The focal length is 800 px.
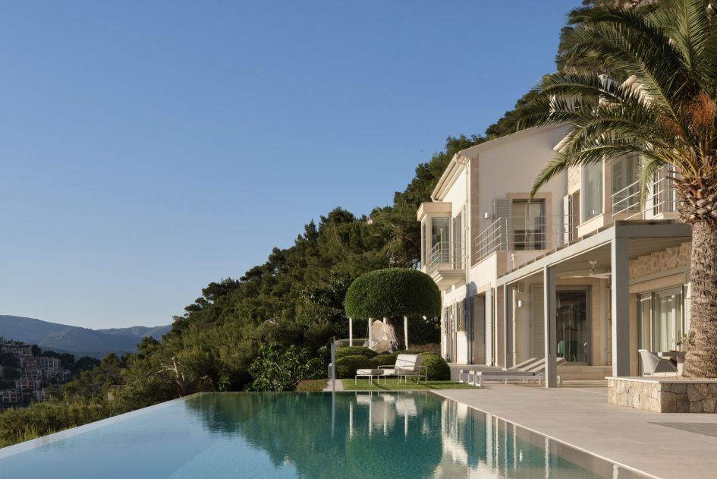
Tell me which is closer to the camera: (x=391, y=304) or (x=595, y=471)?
(x=595, y=471)

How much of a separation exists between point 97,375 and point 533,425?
44.9 metres

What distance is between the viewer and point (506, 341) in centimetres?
2283

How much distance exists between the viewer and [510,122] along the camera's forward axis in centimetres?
1462

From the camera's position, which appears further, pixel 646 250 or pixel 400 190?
pixel 400 190

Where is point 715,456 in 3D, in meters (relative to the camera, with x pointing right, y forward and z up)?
(3.49, 7.78, -2.12)

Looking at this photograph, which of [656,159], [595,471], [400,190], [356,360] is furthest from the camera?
[400,190]

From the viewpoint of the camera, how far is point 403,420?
39.8 ft

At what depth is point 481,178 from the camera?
26.6 m

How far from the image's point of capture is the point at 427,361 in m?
22.2

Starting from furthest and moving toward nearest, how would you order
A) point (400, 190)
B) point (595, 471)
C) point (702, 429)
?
point (400, 190) > point (702, 429) > point (595, 471)

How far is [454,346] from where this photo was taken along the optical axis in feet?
105

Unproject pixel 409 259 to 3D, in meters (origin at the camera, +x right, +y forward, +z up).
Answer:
(2.88, 45.19, -1.16)

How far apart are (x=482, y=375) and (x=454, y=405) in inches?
216

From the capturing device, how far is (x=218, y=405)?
1550cm

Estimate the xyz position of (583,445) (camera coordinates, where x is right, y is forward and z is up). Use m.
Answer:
(2.44, 8.68, -2.24)

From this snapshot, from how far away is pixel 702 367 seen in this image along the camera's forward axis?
41.7 feet

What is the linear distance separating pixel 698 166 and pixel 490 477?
782cm

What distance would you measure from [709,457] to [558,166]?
8.05 meters

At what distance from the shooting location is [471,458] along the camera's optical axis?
824 cm

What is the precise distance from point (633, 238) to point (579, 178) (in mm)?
10160

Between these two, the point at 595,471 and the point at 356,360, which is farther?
the point at 356,360

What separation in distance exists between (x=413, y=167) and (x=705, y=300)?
38.7 meters
